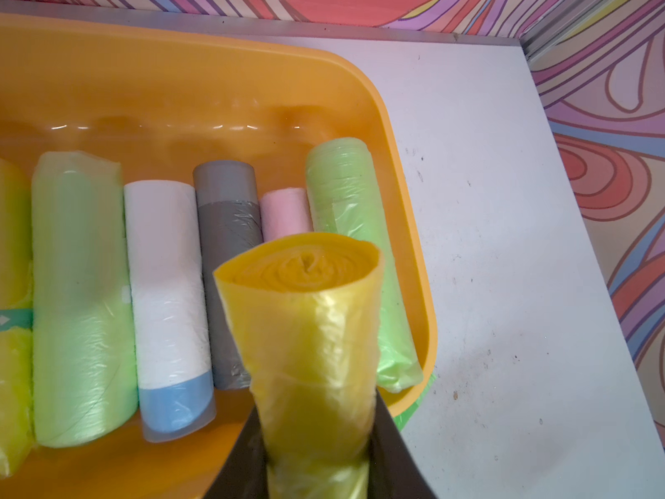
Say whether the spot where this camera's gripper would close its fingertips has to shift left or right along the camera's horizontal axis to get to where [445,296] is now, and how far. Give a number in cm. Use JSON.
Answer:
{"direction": "right", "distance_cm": 12.7}

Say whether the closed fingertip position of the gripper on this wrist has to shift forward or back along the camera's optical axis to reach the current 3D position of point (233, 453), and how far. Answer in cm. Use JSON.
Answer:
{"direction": "back", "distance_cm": 3.7}

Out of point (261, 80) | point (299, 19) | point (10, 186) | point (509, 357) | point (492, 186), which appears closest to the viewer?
point (10, 186)

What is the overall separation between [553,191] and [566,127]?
0.469 ft

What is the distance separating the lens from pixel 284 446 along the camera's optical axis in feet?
0.215

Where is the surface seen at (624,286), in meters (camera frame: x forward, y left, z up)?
(0.470, -0.450, -0.053)

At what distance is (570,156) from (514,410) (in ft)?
1.309

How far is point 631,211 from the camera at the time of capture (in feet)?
1.448

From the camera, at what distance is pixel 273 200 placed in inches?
7.77

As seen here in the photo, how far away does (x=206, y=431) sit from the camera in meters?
0.182

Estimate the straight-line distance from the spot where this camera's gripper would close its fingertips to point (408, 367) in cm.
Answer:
8.8

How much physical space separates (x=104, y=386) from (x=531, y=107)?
57.6cm

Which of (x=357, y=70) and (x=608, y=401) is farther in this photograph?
(x=608, y=401)

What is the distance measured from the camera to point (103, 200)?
0.494 ft

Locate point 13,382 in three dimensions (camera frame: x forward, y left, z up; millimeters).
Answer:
(129, 161, -63)

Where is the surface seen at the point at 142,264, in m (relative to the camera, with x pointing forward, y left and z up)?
(0.160, 0.115, -0.008)

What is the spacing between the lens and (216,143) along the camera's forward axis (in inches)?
9.01

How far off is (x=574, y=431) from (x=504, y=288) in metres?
0.179

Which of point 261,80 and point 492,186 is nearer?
point 261,80

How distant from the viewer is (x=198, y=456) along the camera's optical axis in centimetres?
16.1

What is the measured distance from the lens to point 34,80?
0.499 ft

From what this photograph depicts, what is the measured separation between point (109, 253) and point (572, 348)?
0.502 metres

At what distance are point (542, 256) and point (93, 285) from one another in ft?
1.549

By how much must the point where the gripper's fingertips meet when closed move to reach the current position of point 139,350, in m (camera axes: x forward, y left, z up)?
(0.062, 0.108, -0.007)

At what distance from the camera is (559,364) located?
36.5 cm

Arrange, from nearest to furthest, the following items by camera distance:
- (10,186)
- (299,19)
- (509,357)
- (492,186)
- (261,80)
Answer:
(10,186), (261,80), (299,19), (509,357), (492,186)

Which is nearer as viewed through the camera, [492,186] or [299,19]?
[299,19]
